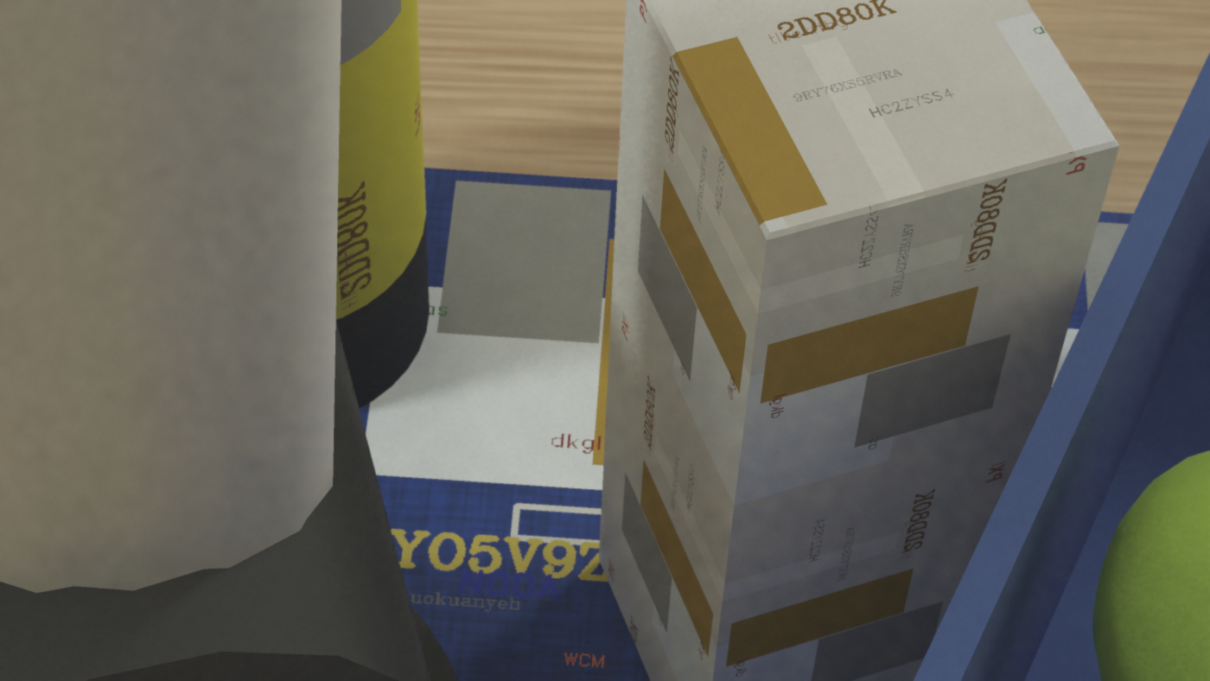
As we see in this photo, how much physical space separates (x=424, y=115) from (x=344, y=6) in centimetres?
17.7

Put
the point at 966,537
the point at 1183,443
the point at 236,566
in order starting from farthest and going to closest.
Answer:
the point at 1183,443
the point at 966,537
the point at 236,566

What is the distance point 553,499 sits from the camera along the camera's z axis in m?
0.645

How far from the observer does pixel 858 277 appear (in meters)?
0.454

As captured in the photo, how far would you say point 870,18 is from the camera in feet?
1.531

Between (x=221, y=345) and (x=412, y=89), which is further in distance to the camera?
(x=412, y=89)

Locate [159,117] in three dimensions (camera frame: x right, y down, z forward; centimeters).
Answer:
(-6.0, -3.0, 35.0)

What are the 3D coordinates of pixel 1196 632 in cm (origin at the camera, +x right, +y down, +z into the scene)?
(10.0, 4.9, 43.6)

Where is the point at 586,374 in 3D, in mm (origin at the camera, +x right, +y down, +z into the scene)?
(-5, 9, 668)

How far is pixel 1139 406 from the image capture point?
2.093 feet

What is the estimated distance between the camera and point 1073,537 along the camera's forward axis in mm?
583

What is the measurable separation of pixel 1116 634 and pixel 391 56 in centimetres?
21.7

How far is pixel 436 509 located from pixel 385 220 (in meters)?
0.076

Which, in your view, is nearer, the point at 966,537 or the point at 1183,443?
the point at 966,537

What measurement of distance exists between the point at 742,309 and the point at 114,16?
0.521 feet

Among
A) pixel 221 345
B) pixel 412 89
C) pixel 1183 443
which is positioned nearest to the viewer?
pixel 221 345

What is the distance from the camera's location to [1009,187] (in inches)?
17.68

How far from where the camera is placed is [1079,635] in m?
0.625

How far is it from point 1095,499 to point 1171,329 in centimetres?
5.8

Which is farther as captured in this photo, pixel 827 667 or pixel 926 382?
pixel 827 667

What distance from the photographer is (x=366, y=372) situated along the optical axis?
0.650 metres

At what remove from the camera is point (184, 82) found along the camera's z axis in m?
0.347
